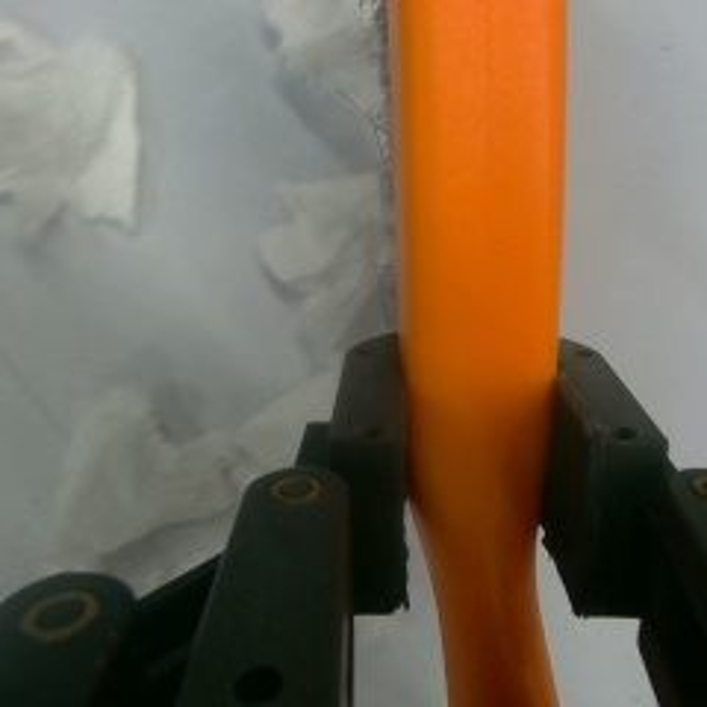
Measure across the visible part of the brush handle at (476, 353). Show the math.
Physical size ≈ 2.2 cm
Endpoints: (402, 353), (558, 353)
Size in pixels = 558 - 402 = 156 px
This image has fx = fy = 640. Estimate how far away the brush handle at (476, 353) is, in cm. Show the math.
Distance from the camera = focal length * physical size / size in pixels = 640 * 2.2 / 156 = 9.0 cm
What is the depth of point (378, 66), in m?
0.18
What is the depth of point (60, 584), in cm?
6.1
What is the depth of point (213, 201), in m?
0.17
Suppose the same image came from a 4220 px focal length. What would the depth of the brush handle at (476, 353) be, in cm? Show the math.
Distance from the camera = focal length * physical size / size in pixels = 4220 * 2.2 / 156 = 59.5 cm
